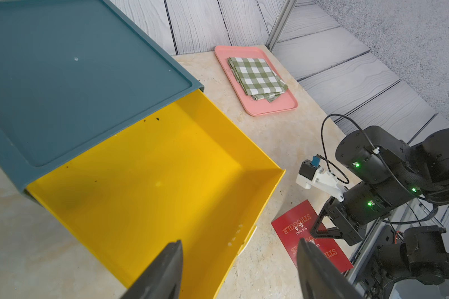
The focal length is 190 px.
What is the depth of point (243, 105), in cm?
57.2
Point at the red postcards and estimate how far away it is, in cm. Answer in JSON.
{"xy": [294, 224], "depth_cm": 40.5}
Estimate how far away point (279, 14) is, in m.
0.767
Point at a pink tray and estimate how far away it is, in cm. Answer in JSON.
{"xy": [279, 107], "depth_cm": 63.0}
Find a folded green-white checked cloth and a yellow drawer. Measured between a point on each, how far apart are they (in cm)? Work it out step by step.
Folded green-white checked cloth: pixel (256, 78), depth ~ 65.0 cm
Yellow drawer: pixel (148, 181), depth ~ 23.7 cm
Offset in the image plane ~ 30.8 cm
Depth offset = 65.0 - 23.7 = 41.3 cm
Distance = sqrt(offset in the image plane**2 + depth offset**2) = sqrt(30.8**2 + 41.3**2) = 51.5 cm
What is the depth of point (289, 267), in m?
0.380
